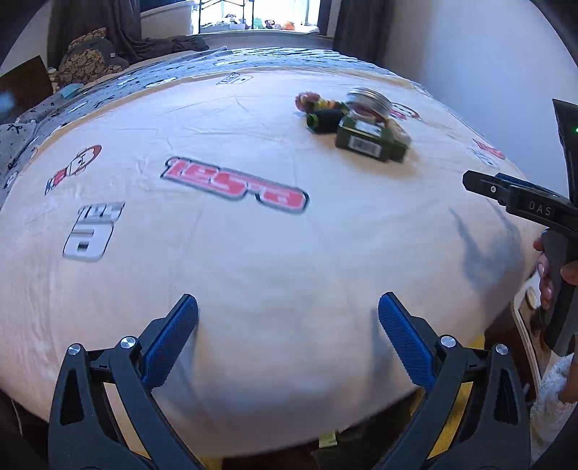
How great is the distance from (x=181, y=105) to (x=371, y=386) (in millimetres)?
434

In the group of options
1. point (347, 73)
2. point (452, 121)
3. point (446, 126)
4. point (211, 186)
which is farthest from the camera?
point (347, 73)

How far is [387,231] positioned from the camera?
6.31 inches

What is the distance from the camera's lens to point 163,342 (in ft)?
0.23

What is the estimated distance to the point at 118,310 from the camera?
4.15 inches

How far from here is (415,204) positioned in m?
0.18

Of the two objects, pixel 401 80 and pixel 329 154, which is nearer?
pixel 329 154

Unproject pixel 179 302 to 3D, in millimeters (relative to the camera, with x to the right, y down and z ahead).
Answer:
(-55, 35, 98)

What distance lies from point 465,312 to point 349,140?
201 mm

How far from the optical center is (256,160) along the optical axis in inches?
8.03

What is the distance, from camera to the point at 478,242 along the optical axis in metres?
0.16

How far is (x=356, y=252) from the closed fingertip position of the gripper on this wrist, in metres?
0.05

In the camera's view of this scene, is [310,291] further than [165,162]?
No

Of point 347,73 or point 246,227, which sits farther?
point 347,73

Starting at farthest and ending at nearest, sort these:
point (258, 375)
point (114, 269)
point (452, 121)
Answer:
point (452, 121) → point (114, 269) → point (258, 375)

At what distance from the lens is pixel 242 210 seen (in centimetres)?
16.2

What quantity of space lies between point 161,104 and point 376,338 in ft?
1.51

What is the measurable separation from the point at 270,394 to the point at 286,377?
1.3 cm

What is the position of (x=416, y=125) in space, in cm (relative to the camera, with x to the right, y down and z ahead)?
(23.1, -19.6, 32.3)

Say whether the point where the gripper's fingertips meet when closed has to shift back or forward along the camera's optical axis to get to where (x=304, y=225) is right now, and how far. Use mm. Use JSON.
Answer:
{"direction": "forward", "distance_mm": 27}

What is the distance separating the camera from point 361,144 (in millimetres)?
219

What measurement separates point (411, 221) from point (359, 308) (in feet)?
0.31

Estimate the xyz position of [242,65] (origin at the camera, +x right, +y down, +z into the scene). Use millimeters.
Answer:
(-130, -468, 486)

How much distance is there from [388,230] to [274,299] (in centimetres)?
10.1

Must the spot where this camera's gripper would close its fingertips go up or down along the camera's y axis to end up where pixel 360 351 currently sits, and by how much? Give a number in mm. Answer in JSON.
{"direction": "down", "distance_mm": 32}

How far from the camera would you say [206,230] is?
14.9 centimetres

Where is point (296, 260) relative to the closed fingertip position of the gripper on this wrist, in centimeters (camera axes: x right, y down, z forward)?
(0.5, -1.7, 0.9)
